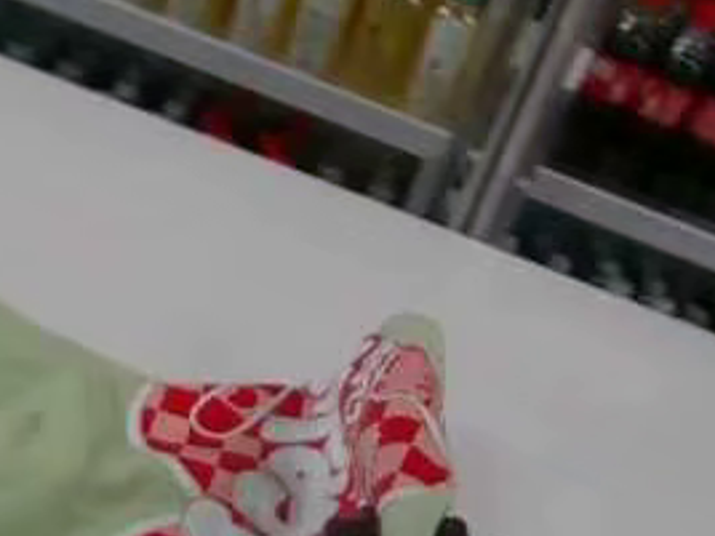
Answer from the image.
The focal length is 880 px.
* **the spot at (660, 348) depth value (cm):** 54.4
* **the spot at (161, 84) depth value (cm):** 122.2
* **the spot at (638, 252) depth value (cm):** 126.7
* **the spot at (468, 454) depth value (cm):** 37.9
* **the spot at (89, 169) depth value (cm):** 47.0
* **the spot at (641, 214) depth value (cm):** 104.3
